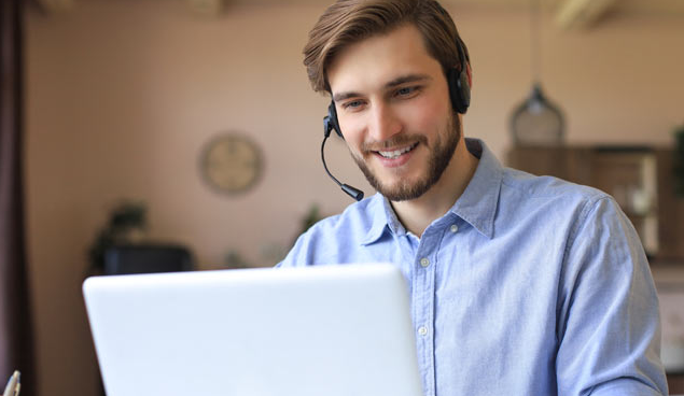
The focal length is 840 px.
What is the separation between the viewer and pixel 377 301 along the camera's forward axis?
0.80 m

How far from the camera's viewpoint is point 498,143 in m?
5.79

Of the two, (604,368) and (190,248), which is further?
(190,248)

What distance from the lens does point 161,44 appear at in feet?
18.8

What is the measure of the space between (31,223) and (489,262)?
460 centimetres

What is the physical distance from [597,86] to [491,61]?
778mm

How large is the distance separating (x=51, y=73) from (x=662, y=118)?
422 centimetres

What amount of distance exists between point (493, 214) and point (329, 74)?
0.37 m

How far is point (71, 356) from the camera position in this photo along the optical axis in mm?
5400

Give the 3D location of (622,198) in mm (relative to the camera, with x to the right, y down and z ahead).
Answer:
(1862, 4, 5589)

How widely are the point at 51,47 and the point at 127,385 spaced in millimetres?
5139

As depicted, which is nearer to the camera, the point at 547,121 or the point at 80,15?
the point at 547,121

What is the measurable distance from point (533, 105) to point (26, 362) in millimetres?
3078

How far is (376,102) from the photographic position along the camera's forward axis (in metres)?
1.37

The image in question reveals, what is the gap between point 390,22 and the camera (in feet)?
4.53

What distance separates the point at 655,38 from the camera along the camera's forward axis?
604 cm

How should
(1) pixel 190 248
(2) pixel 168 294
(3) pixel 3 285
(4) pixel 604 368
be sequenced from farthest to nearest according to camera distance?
(1) pixel 190 248, (3) pixel 3 285, (4) pixel 604 368, (2) pixel 168 294

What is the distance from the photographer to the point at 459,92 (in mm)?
1464

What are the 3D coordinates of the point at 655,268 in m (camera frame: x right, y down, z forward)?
(2.16, 0.49, 5.79)

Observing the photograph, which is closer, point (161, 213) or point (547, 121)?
point (547, 121)

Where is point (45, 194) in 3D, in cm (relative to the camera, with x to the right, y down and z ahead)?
(-191, -2, 548)

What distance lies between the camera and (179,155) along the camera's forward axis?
5.67 m

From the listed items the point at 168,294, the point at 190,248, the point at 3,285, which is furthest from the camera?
the point at 190,248
